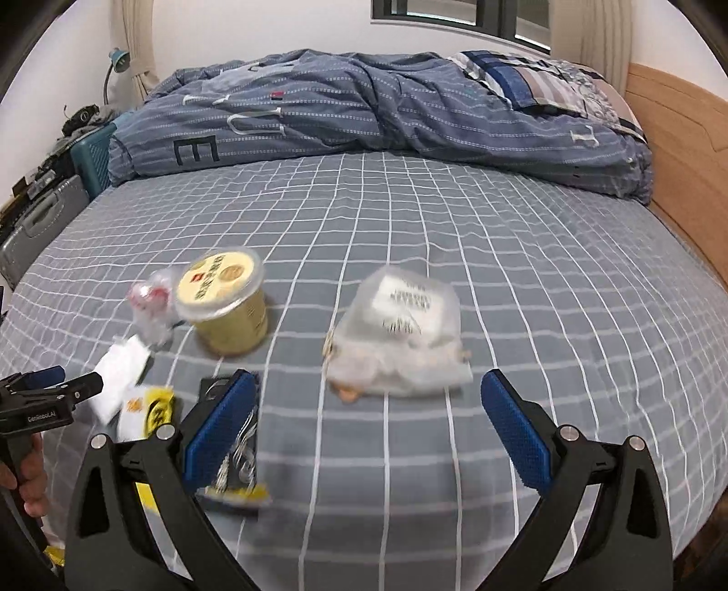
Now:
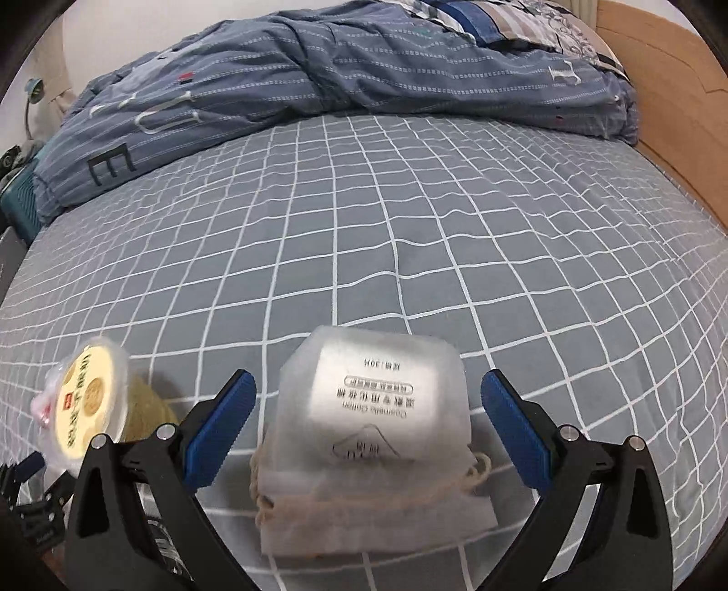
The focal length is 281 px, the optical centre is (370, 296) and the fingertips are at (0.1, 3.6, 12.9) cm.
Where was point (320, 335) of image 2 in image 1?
[383, 271]
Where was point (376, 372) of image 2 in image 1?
[412, 289]
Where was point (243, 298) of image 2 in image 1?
[325, 258]
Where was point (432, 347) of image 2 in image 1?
[443, 285]
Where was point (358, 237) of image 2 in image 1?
[405, 238]
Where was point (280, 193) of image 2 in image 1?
[351, 203]
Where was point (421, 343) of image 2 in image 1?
[437, 282]
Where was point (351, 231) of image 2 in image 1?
[400, 235]
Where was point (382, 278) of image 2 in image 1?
[418, 261]
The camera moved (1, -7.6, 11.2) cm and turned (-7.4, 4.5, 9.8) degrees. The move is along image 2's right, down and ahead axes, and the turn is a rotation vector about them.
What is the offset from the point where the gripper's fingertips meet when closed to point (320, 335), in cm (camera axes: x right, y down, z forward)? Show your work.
Same point in image 1: (383, 271)
Lens distortion: small
With the camera's turn undone = (383, 271) rotated by (7.4, -4.5, -9.8) degrees = (353, 234)
Shift in y = 234 − 335 = -101 px
Pixels from centre = 234 − 296 = -62 px
Depth = (focal length × move down − pixels from centre × move ahead) ÷ shift = (281 × (-7.6) − (-62) × 11.2) ÷ (-101) = (-2135.6 − (-694.4)) ÷ (-101) = -1441.2 ÷ (-101) = 14.3 cm
Right of the camera = (x − centre x) × depth ÷ focal length = (320 − 370) × 14.3 ÷ 281 = -2.5 cm
Down from the camera = (y − centre y) × depth ÷ focal length = (335 − 296) × 14.3 ÷ 281 = 2.0 cm
Offset = (right, down, depth) − fingertips = (-2.5, 2.0, 14.3) − (0.1, 3.6, 12.9) = (-2.6, -1.6, 1.4) cm
Between the fingers? no
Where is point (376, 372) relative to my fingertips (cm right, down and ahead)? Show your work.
Same point in image 1: (412, 289)
Lens distortion: small
With the camera's turn undone = (412, 289) rotated by (7.4, -4.5, -9.8) degrees = (385, 247)
Shift in y = 247 − 372 = -125 px
Pixels from centre = 247 − 296 = -49 px
Depth = (focal length × move down − pixels from centre × move ahead) ÷ shift = (281 × (-7.6) − (-49) × 11.2) ÷ (-125) = (-2135.6 − (-548.8)) ÷ (-125) = -1586.8 ÷ (-125) = 12.7 cm
Right of the camera = (x − centre x) × depth ÷ focal length = (376 − 370) × 12.7 ÷ 281 = 0.3 cm
Down from the camera = (y − centre y) × depth ÷ focal length = (372 − 296) × 12.7 ÷ 281 = 3.4 cm
Offset = (right, down, depth) − fingertips = (0.3, 3.4, 12.7) − (0.1, 3.6, 12.9) = (0.2, -0.2, -0.2) cm
Between the fingers? yes
